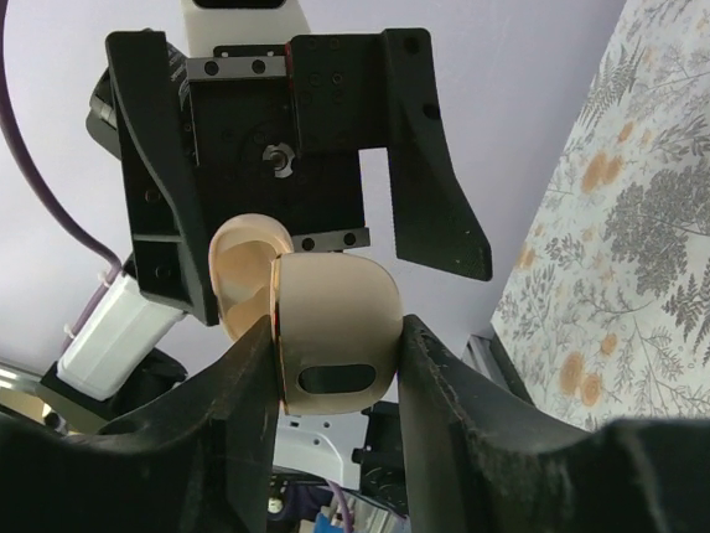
Q1. Which of these two is further from the camera: the surface at (x=82, y=298), the surface at (x=393, y=130)?
A1. the surface at (x=82, y=298)

Q2. Range to the surface at (x=548, y=311)? Don't use digits.
A2. fifty-seven centimetres

Q3. Depth of the surface at (x=704, y=11) from the viewer? Don't use digits.
A3. forty-five centimetres

Q4. Checking: how far is the surface at (x=382, y=475) from my camera right now? Don't use digits.
A4. forty-seven centimetres

Q5. Q: distance between the surface at (x=548, y=311) and the surface at (x=82, y=298)? Don't use digits.
A5. sixty-seven centimetres

Q6. Given 34 centimetres, is the surface at (x=452, y=326) nearer the camera than that?
A6. no

Q7. please estimate depth for the surface at (x=245, y=320)
Don't use digits.
A7. fourteen centimetres

